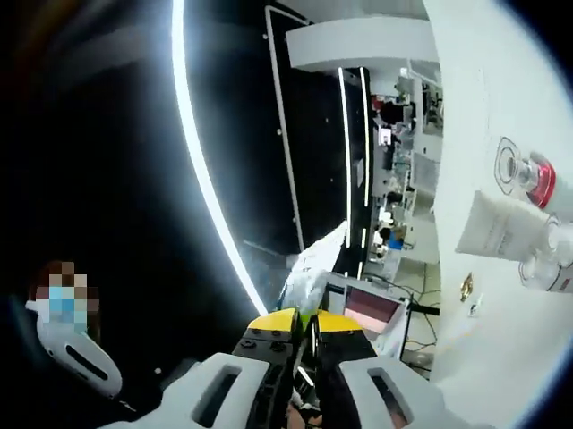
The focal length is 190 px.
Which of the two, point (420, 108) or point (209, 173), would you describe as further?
point (420, 108)

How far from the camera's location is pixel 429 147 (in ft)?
5.61

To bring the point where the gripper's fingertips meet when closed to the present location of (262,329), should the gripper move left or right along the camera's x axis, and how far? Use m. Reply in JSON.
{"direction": "left", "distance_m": 0.029}

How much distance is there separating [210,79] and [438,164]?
2.73 metres

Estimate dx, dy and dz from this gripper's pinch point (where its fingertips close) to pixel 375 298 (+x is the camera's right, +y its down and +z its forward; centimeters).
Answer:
(27.2, 22.8, 48.3)

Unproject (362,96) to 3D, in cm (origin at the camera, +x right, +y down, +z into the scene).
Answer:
(181.5, -359.5, 427.0)

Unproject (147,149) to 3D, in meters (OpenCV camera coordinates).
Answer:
(-1.426, -0.685, 1.253)

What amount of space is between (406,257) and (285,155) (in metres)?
2.56

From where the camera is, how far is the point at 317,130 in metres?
3.55

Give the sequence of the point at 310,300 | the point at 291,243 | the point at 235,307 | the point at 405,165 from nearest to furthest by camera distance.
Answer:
the point at 310,300
the point at 235,307
the point at 291,243
the point at 405,165

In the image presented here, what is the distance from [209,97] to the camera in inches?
66.05

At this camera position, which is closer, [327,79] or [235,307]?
[235,307]

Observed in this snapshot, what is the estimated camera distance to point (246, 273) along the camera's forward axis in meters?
2.29

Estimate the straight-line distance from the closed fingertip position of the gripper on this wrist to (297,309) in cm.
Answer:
2.4

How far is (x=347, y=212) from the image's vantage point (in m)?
5.03

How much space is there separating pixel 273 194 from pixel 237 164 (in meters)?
0.83

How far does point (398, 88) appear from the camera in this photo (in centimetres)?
255.3

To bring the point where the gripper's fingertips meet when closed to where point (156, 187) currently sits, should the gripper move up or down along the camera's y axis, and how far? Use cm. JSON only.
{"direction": "up", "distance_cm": 39.4}

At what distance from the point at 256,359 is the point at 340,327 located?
0.145 feet

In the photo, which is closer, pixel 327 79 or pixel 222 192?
pixel 222 192

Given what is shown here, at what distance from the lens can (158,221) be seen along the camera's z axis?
4.963 feet

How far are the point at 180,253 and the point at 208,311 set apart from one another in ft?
3.11

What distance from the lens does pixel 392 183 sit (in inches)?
183.68

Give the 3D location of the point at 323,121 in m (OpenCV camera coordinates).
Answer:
(0.549, -2.196, 3.653)

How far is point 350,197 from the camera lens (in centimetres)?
496.0

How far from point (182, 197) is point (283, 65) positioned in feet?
8.85

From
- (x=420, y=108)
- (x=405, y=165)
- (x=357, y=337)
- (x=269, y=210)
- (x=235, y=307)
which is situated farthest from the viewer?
(x=405, y=165)
